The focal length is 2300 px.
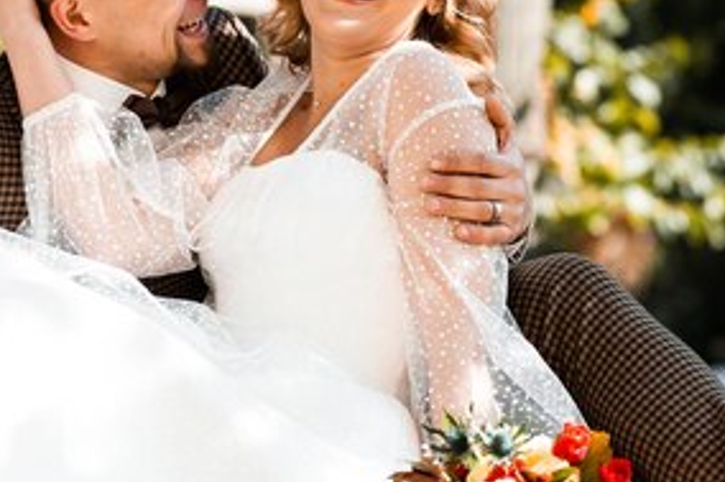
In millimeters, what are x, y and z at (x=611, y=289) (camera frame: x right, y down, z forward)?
(469, 91, 4348)

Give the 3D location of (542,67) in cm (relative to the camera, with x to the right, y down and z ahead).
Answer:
(63, -60, 801)

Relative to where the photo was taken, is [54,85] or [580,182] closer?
[54,85]

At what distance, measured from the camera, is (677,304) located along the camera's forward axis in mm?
19310

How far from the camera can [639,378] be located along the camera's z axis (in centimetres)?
425

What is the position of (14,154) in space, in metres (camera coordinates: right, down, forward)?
(-0.66, -0.16, 4.34)

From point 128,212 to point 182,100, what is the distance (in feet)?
1.72

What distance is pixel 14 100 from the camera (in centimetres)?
443

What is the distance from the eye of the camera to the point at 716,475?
13.7 feet

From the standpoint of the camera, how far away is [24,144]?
4.28 meters

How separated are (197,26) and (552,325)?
933mm

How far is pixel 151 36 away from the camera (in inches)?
176

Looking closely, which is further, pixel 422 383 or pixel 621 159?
pixel 621 159

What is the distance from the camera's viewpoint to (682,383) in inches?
166

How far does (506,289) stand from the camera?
4.27 meters

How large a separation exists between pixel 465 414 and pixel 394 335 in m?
0.25

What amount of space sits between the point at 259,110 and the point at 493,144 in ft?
1.85

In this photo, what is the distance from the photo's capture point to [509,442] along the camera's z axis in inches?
142

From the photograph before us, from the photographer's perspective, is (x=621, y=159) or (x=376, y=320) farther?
(x=621, y=159)

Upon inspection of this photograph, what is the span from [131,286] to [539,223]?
15.4 ft

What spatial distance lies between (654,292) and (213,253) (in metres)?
15.0
